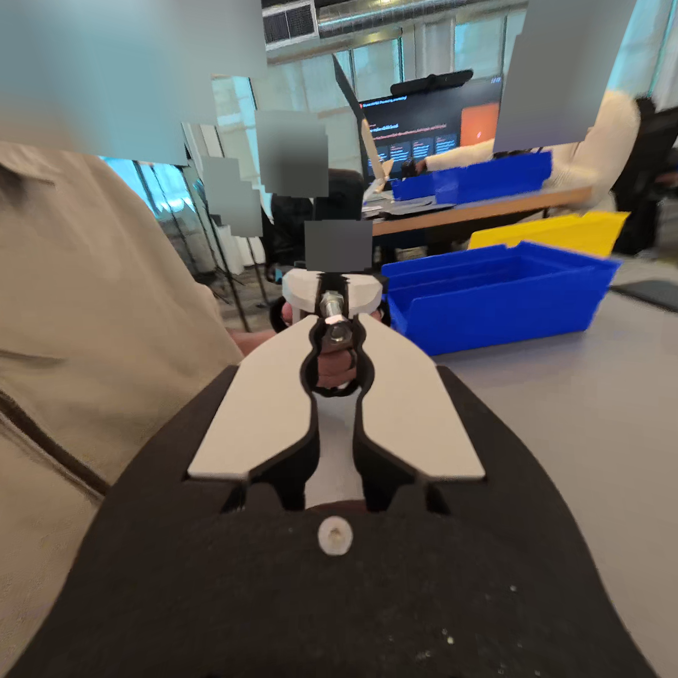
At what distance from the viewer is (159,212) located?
3982 millimetres

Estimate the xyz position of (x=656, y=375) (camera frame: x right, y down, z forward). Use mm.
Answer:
(369, 42, 331)

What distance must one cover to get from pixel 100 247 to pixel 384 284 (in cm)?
24.2

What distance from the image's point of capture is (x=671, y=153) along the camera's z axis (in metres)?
1.075

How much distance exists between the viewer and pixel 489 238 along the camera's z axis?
2.316 feet

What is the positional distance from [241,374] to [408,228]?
0.782m

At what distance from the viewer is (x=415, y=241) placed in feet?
2.709

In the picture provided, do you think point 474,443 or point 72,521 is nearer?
point 474,443

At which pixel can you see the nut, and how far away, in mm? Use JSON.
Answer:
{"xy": [335, 333], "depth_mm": 137}

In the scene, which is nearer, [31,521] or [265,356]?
[265,356]

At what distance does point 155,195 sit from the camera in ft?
12.983

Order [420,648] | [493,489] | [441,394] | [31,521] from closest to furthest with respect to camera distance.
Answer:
[420,648] → [493,489] → [441,394] → [31,521]

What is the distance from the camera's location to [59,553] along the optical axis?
156 millimetres

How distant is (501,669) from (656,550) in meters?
0.266

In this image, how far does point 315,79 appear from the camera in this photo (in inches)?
159.37

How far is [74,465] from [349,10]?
4.931m

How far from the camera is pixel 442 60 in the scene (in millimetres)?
3794

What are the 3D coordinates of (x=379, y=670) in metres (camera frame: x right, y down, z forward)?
(0.005, 0.043, 0.036)
